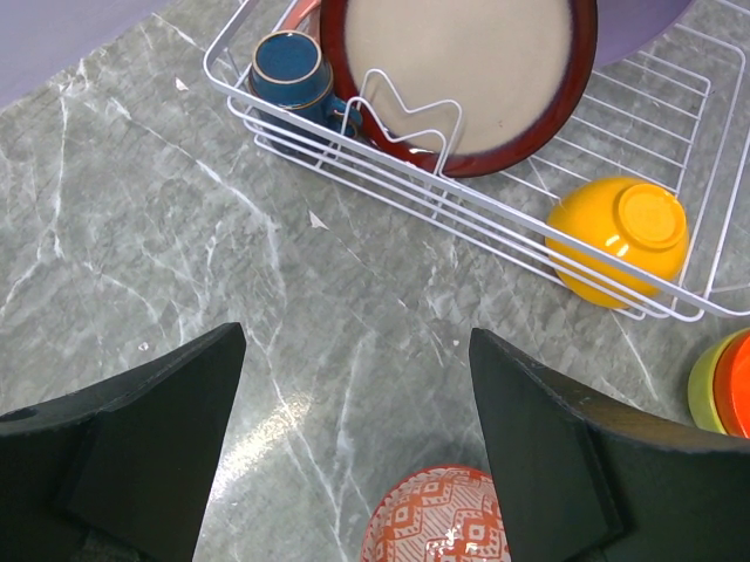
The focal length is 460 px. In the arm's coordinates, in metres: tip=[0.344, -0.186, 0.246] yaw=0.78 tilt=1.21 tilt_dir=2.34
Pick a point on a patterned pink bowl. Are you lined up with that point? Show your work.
Patterned pink bowl: at (441, 515)
Spot straight below the gripper: (355, 397)
Error right in the image ≈ 0.057 m
Error up in the image ≈ -0.077 m
Image right, in the arm's axes = (cos(yaw), sin(yaw)) = (cos(0.78), sin(0.78)) = (0.711, 0.703)
Image up, in the arm's axes = (-sin(yaw), cos(yaw)) = (-0.703, 0.711)
Move = error right · image right + error up · image up = 0.057 · (0.711, 0.703) + (-0.077) · (-0.703, 0.711) = (0.095, -0.015) m
Goal = tip + move = (0.344, -0.186) + (0.095, -0.015) = (0.439, -0.201) m
Distance to move = √(0.095² + (-0.015)²) = 0.096 m
Lined up (within 0.02 m)? 0.096 ≥ 0.02, so no
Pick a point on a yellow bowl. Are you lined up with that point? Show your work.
Yellow bowl: at (631, 219)
Spot straight below the gripper: (355, 397)
Error right in the image ≈ 0.199 m
Error up in the image ≈ 0.124 m
Image right, in the arm's axes = (cos(yaw), sin(yaw)) = (cos(0.78), sin(0.78)) = (0.711, 0.703)
Image up, in the arm's axes = (-sin(yaw), cos(yaw)) = (-0.703, 0.711)
Move = error right · image right + error up · image up = 0.199 · (0.711, 0.703) + 0.124 · (-0.703, 0.711) = (0.054, 0.228) m
Goal = tip + move = (0.344, -0.186) + (0.054, 0.228) = (0.398, 0.042) m
Distance to move = √(0.054² + 0.228²) = 0.234 m
Lined up (within 0.02 m)? 0.234 ≥ 0.02, so no
